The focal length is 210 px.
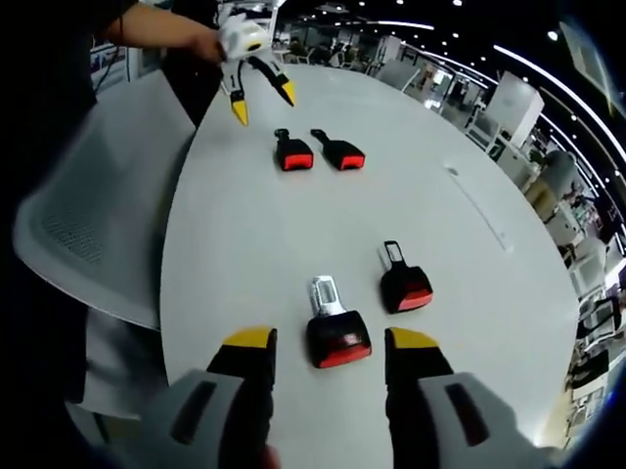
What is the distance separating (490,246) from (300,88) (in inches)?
31.85

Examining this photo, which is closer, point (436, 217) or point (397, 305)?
point (397, 305)

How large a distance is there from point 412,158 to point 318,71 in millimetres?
1111

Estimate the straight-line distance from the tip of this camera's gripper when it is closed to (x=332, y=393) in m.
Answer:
0.08

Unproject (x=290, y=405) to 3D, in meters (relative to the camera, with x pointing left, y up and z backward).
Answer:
(0.025, -0.142, -0.134)

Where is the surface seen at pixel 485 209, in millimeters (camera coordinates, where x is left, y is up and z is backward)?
(-395, 71, -376)

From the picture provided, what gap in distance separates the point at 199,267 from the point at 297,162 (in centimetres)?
20.2

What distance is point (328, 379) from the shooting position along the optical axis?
0.15 meters

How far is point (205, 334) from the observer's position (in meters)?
0.16

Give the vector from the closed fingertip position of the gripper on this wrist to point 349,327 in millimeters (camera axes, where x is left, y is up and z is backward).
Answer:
(-20, -11, -32)

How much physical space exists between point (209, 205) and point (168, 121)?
23.8cm

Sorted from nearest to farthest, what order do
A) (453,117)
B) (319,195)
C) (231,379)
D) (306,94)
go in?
(231,379), (319,195), (306,94), (453,117)

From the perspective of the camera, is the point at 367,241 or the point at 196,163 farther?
the point at 196,163

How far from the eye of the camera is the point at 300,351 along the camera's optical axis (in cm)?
16.5

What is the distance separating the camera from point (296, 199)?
0.27 meters

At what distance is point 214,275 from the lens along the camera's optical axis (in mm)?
192

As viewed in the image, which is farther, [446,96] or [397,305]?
[446,96]

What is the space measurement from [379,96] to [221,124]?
2.579 ft

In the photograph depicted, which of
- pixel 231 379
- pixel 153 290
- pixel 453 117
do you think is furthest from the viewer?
pixel 453 117

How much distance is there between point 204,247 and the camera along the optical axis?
0.21m

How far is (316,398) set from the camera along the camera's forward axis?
0.463 ft

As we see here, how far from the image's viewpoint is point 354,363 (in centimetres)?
16.5

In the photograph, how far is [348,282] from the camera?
214 mm

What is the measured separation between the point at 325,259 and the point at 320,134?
0.946 ft

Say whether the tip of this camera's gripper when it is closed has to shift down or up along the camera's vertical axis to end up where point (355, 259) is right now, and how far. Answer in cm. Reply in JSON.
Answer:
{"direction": "up", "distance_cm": 3.9}

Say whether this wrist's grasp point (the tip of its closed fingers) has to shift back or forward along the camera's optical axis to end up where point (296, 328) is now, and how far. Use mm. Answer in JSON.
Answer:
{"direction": "forward", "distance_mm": 52}

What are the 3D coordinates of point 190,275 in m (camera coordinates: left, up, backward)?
(0.137, -0.038, -0.185)
